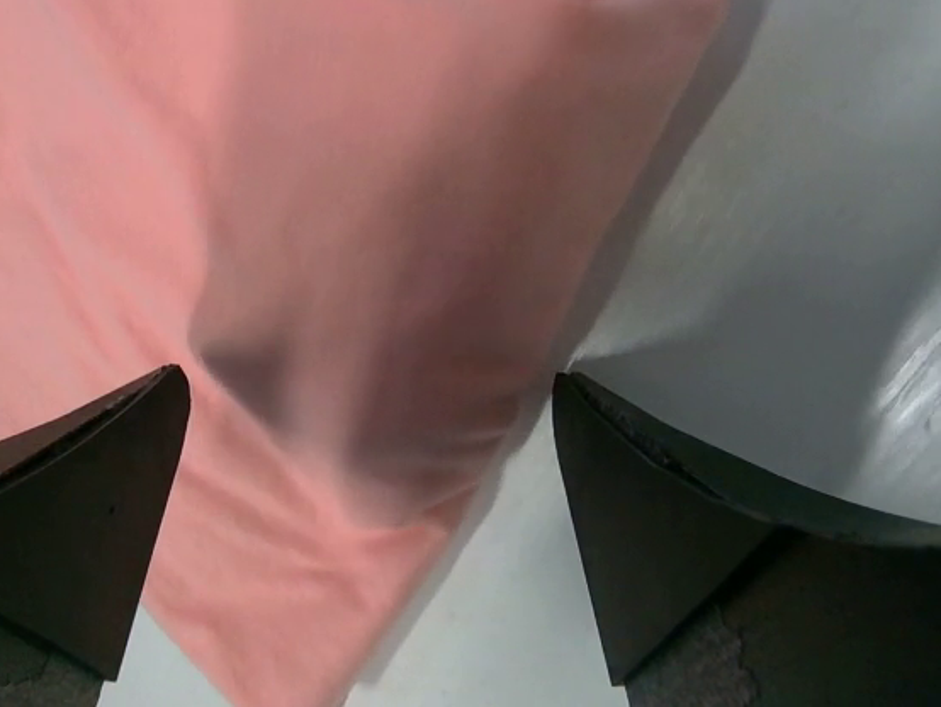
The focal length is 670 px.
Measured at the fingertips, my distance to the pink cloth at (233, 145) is 63 mm.
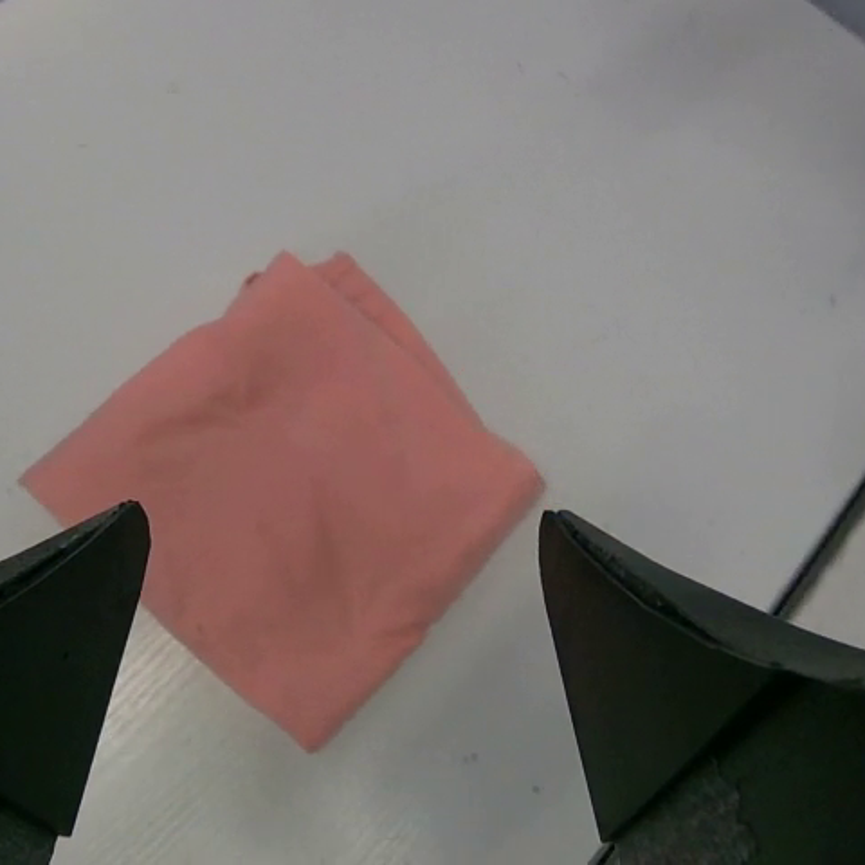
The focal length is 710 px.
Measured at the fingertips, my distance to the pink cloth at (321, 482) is 256 mm.
